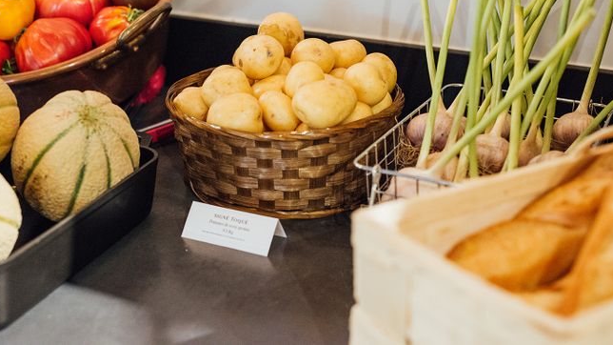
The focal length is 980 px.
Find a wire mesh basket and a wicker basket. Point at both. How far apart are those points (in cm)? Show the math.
Wire mesh basket: at (392, 156), depth ≈ 112.8 cm
Wicker basket: at (276, 162), depth ≈ 104.9 cm
Difference across the image ≈ 13.2 cm
Depth difference = 112.8 - 104.9 = 7.9 cm
Distance = sqrt(difference across the image^2 + depth difference^2) = sqrt(13.2^2 + 7.9^2) = 15.4 cm
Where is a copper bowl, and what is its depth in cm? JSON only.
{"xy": [113, 55], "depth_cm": 119.3}
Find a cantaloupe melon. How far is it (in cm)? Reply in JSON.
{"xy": [72, 152], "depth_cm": 98.2}
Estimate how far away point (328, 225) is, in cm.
109.2
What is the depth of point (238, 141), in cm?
104.0
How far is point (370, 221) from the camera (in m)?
0.71
